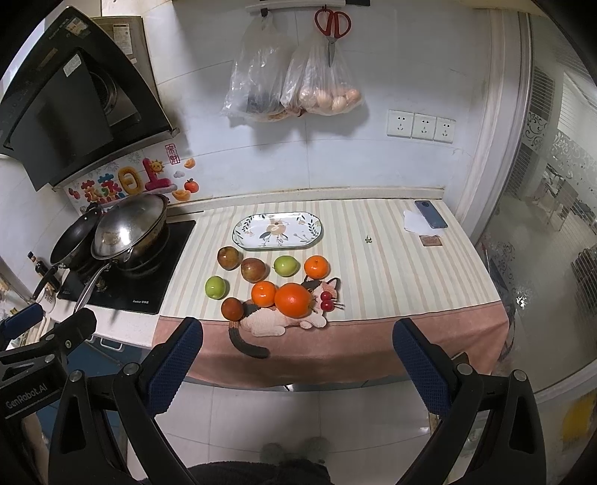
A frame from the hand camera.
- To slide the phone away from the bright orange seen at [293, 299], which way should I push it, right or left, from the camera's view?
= right
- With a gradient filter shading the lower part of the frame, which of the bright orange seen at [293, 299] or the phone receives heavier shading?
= the bright orange
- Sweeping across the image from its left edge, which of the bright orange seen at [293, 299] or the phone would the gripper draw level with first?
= the bright orange
